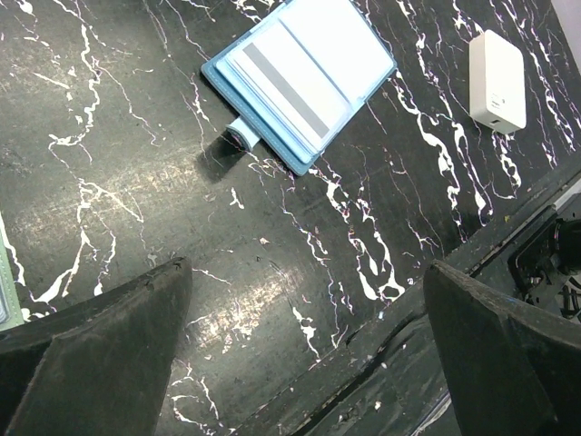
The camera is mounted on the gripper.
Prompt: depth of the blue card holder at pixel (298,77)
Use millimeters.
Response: 302mm.

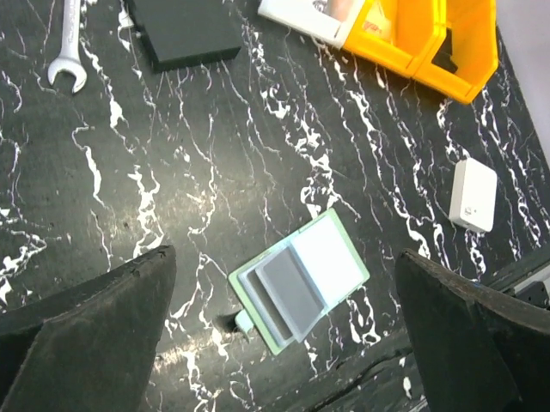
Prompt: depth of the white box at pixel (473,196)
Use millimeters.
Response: 555mm.

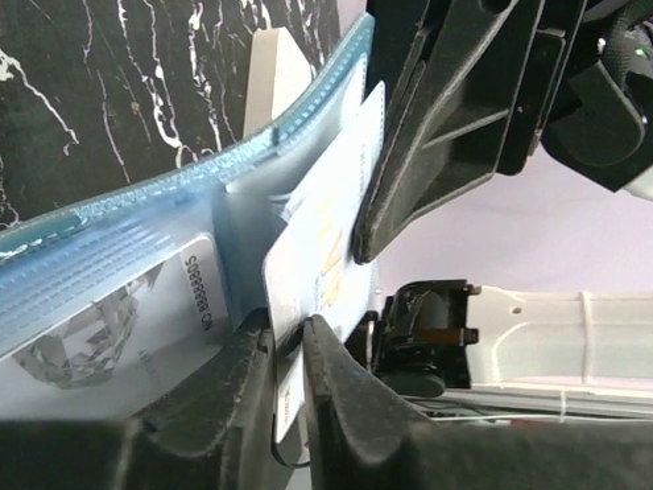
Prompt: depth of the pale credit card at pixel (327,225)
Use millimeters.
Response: 137mm.

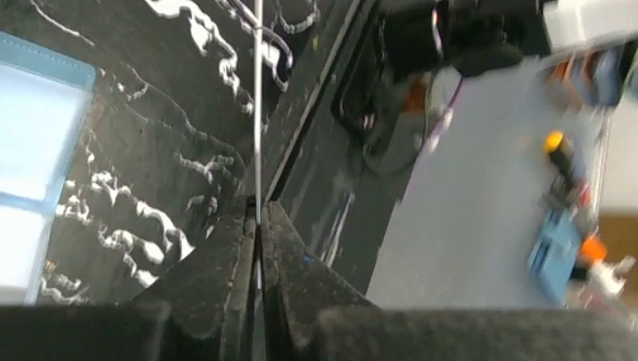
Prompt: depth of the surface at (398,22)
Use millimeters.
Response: 464mm.

